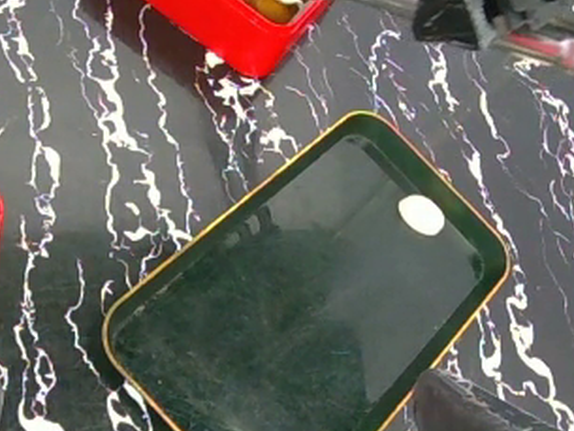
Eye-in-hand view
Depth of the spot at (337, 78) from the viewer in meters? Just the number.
0.659
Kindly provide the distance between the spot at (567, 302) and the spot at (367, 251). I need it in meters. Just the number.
0.195
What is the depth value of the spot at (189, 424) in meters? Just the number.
0.457
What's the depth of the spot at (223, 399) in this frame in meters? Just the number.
0.474
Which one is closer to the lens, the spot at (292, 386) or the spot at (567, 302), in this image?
spot at (292, 386)
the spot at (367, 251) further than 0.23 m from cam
Yes.
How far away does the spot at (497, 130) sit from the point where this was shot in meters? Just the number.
0.710
